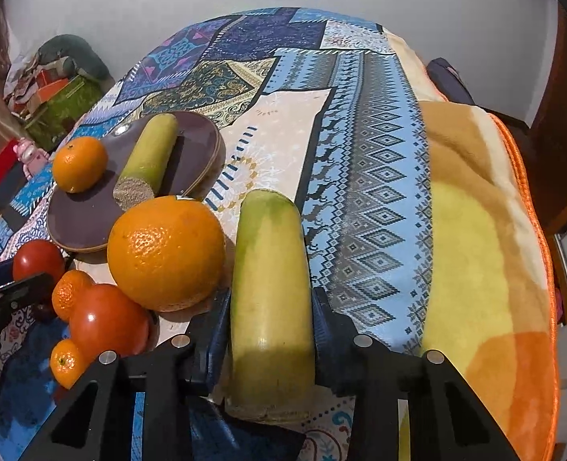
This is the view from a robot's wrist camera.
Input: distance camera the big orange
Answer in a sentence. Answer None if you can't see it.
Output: The distance between the lens and the big orange is 10.0 cm.
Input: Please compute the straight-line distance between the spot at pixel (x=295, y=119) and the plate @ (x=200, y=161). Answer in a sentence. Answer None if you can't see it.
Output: The 3D distance between the spot at pixel (x=295, y=119) and the plate @ (x=200, y=161) comes to 9.2 cm.
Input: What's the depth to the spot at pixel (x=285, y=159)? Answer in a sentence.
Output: Looking through the camera, the spot at pixel (x=285, y=159) is about 17.9 cm away.
